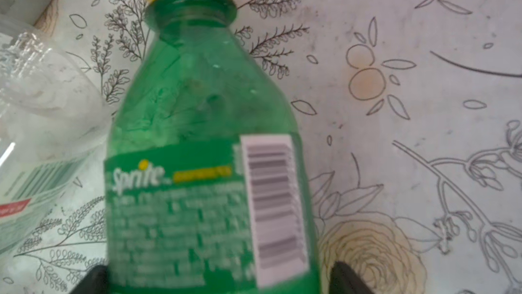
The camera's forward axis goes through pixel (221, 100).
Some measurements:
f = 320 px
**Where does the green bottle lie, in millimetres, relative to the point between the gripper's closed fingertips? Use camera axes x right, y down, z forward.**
(-1, -22, -22)

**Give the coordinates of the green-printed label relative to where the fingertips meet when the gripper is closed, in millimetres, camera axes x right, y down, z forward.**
(-8, -24, -21)

